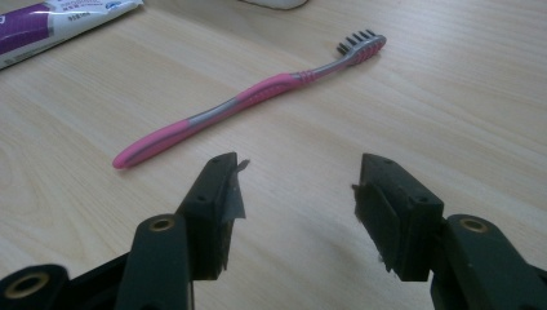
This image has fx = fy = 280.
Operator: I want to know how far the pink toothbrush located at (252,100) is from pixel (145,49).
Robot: 4 inches
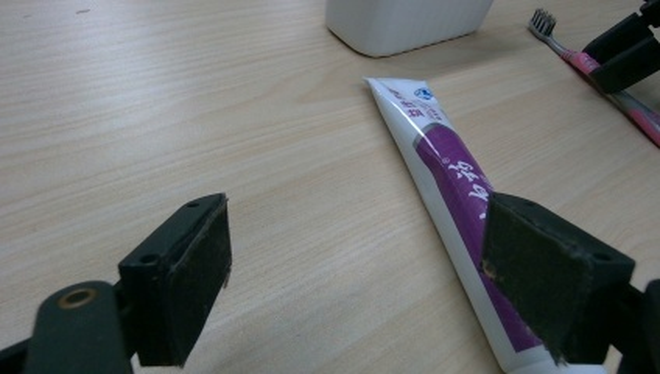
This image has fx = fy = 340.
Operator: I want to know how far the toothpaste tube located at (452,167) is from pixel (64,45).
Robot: 9 inches
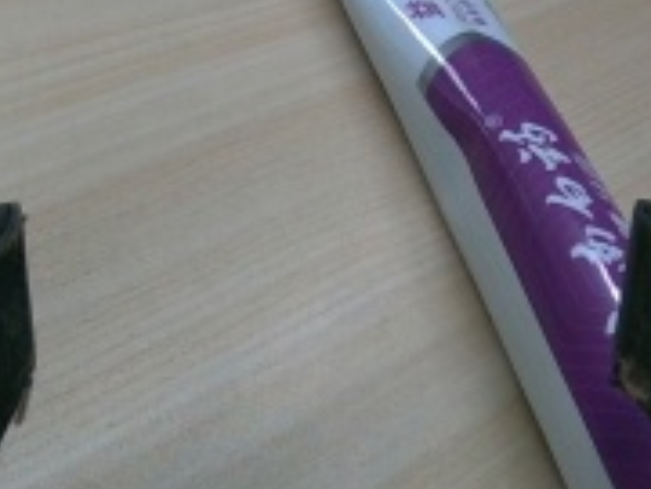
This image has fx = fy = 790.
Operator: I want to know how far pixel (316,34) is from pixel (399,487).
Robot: 5 inches
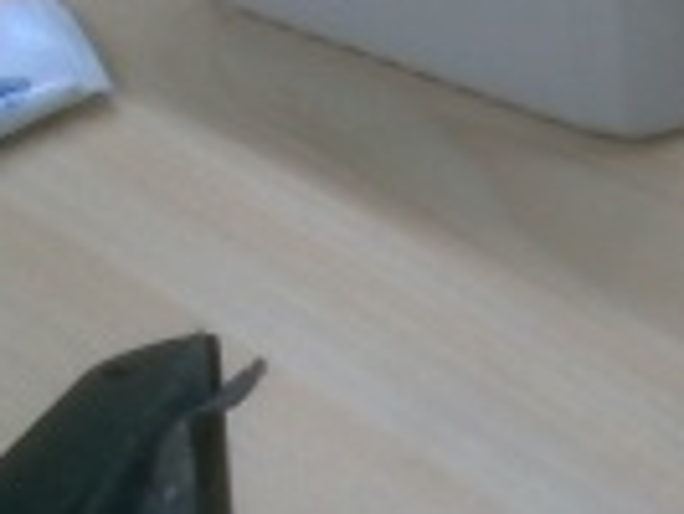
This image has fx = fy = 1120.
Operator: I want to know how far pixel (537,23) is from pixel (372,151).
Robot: 2 inches
